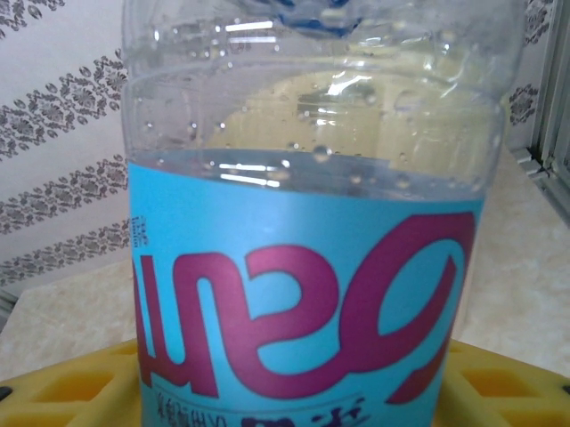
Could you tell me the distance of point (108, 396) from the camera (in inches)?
2.40

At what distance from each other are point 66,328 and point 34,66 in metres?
0.514

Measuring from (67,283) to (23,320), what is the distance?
0.120 metres

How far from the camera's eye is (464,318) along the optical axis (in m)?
0.440

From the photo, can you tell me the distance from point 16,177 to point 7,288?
405 mm

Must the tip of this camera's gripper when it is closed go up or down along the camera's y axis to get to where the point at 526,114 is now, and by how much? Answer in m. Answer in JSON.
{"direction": "up", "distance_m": 0.198}

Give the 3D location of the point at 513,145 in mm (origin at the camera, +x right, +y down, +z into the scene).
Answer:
(389, -123, 591)

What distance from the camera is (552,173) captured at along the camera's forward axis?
1.814 feet

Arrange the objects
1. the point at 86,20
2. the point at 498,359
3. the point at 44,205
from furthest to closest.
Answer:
the point at 44,205, the point at 86,20, the point at 498,359

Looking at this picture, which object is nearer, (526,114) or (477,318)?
(477,318)

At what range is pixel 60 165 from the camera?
587 mm

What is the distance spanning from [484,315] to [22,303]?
3.173ft

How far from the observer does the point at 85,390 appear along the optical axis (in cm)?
7.2

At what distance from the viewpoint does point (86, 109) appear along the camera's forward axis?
1.690 ft

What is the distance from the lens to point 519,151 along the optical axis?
0.591 metres

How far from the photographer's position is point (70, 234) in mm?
714

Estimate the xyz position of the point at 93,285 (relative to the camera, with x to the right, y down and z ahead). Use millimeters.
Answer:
(-426, 151, 772)

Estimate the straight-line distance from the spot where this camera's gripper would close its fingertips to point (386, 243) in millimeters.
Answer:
67

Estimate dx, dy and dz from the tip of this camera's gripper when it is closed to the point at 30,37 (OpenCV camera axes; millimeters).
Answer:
(-324, -264, 347)

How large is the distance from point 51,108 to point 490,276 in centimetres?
66.6

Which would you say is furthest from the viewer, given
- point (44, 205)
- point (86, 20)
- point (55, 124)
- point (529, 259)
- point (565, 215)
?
point (44, 205)

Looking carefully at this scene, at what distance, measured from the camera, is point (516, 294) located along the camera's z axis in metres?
0.440

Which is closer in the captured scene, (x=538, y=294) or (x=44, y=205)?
(x=538, y=294)

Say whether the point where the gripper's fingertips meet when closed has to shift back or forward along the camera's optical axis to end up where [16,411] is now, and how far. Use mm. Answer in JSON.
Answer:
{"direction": "back", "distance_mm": 36}

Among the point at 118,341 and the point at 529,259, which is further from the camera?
the point at 118,341

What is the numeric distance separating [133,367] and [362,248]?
0.059m

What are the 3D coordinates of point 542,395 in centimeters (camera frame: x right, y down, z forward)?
(4.5, 3.1, 6.1)
